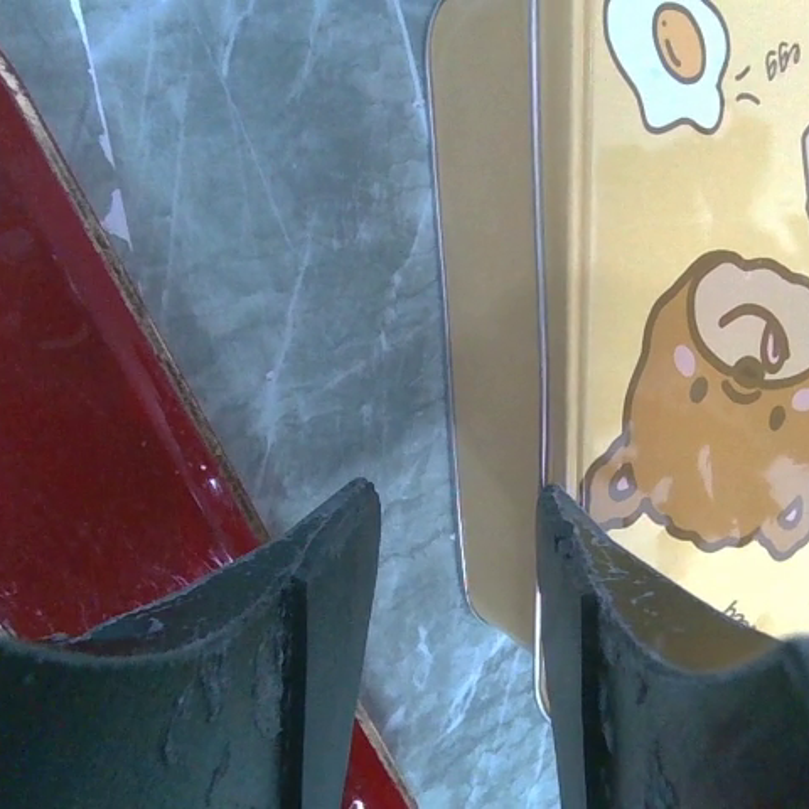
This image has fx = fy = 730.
Is the gold bear-printed tin lid at (798, 144) on the left or right of the gripper as seen in the photo? Use a full sentence.
Relative to the end effector, the gold bear-printed tin lid at (798, 144) falls on the right.
How far ahead of the fingertips is the gold bear-printed tin lid at (798, 144), measured along the gripper's pointing direction (meters)? Use a full sentence.
Measured along the approach axis, the fingertips are short of the gold bear-printed tin lid at (798, 144) by 0.069 m.
